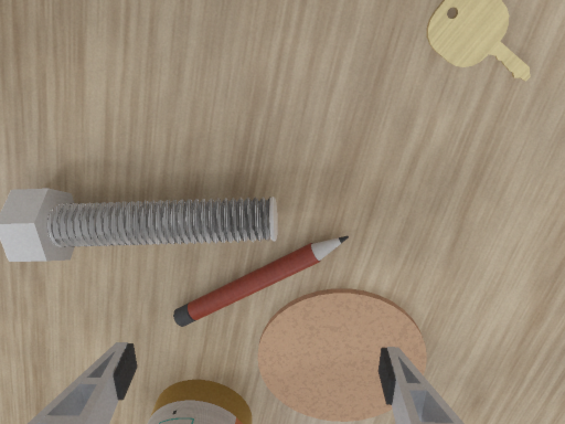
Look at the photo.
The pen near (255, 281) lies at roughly 0.214 m from the camera.
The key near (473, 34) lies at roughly 0.168 m from the camera.
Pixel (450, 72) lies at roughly 0.177 m from the camera.
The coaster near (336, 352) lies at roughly 0.236 m from the camera.
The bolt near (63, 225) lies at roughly 0.191 m from the camera.
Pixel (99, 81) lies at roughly 0.187 m from the camera.
